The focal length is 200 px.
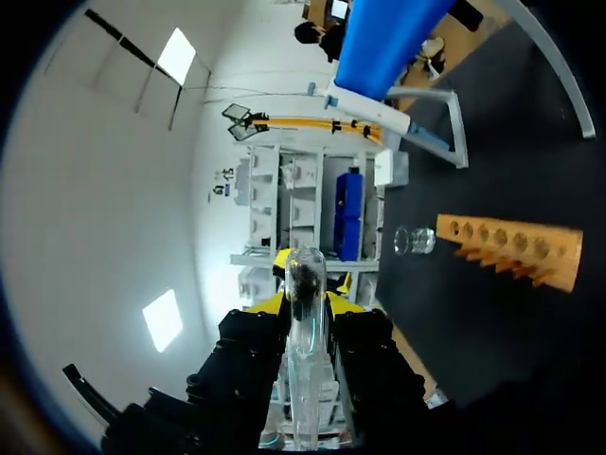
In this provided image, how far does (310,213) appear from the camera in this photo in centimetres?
189.0

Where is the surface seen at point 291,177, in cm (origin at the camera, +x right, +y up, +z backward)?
(-14.0, 39.5, -174.9)

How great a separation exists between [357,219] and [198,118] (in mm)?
2508

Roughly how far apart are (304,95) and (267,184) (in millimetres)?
1357

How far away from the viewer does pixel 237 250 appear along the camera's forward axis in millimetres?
2453

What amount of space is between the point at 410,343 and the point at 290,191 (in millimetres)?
2007

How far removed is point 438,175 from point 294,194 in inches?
71.93

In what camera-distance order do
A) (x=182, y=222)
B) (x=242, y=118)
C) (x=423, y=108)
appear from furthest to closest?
(x=182, y=222), (x=242, y=118), (x=423, y=108)

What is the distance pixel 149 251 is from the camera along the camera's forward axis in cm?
159.1

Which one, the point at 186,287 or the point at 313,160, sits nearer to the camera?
the point at 313,160

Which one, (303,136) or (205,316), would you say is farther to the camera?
(205,316)

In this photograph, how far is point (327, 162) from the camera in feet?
7.660

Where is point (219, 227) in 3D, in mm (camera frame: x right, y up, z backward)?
(-1137, -63, -2423)

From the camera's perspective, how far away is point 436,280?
14.39 inches

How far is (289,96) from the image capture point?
7.293 feet

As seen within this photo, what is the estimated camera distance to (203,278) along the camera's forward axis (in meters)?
2.515

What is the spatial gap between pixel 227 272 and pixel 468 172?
271.9 centimetres

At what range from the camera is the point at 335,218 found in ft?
7.820

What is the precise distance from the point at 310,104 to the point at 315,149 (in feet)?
2.259

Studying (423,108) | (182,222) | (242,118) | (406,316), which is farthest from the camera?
(182,222)

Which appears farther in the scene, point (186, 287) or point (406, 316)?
point (186, 287)

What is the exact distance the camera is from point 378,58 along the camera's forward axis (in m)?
0.144

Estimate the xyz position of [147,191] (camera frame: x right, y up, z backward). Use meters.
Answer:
(-1.614, 0.315, -1.530)
